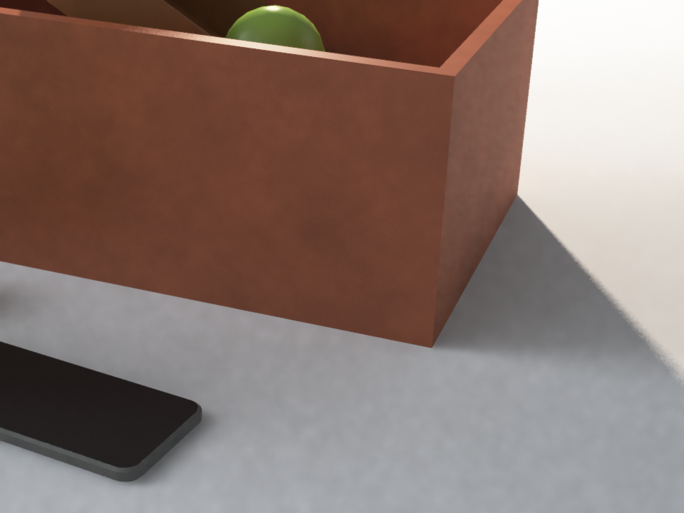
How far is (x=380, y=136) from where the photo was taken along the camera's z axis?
0.70m

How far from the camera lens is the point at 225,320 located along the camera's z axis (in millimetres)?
764

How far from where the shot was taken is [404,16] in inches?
36.47

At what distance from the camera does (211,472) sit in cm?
62.2

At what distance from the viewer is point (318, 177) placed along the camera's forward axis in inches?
28.43

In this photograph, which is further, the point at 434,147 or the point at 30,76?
the point at 30,76

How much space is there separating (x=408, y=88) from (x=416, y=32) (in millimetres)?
259

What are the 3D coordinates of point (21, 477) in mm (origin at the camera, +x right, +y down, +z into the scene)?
(-159, 109, 612)

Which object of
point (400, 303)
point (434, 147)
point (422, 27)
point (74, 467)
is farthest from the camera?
point (422, 27)

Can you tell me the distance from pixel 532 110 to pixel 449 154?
1.580 ft

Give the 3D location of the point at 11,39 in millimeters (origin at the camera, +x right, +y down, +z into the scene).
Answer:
(-201, -132, 752)

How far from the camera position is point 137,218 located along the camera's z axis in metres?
0.78

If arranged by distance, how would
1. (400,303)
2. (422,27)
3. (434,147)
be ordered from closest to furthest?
(434,147), (400,303), (422,27)

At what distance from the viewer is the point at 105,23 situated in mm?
737

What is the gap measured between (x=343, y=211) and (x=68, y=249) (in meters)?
0.20

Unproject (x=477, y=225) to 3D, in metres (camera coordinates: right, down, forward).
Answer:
(0.090, -0.021, 0.821)

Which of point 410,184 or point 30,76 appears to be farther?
point 30,76

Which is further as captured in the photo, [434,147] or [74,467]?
[434,147]

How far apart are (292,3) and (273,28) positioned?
0.15m

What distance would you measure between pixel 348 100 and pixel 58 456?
0.25 meters

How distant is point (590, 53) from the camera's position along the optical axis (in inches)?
52.47

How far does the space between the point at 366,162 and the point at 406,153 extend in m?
0.03

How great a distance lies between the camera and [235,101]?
720mm
